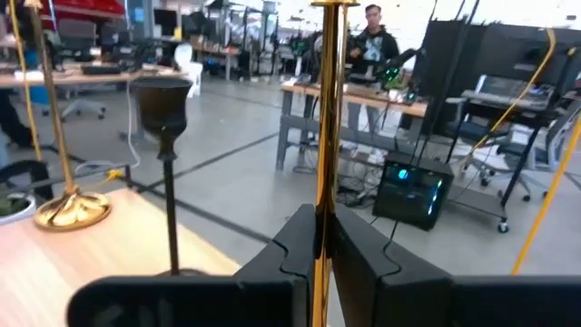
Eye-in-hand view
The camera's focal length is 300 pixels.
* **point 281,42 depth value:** 5.71 m
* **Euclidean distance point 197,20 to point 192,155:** 3.51 m
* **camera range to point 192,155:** 2.95 m
